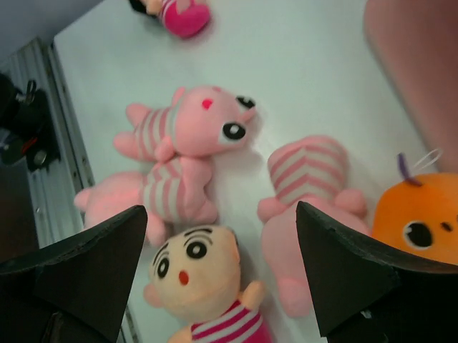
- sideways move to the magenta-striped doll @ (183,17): 7.3 cm left
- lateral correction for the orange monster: right
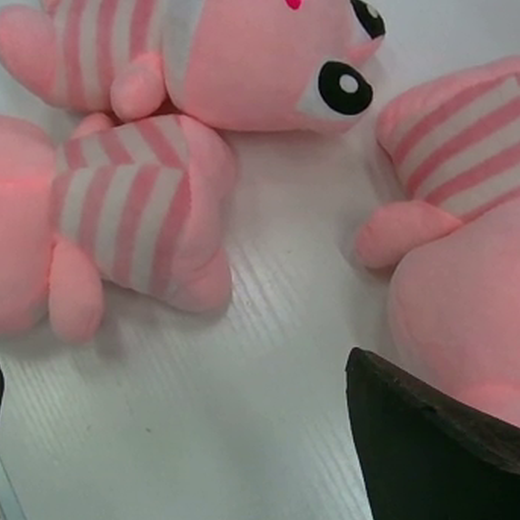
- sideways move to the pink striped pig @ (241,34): 2.8 cm right
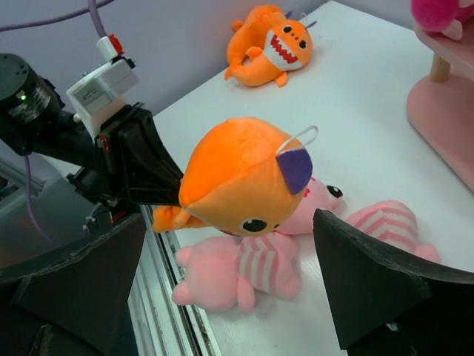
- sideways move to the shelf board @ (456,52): 26.5 cm right
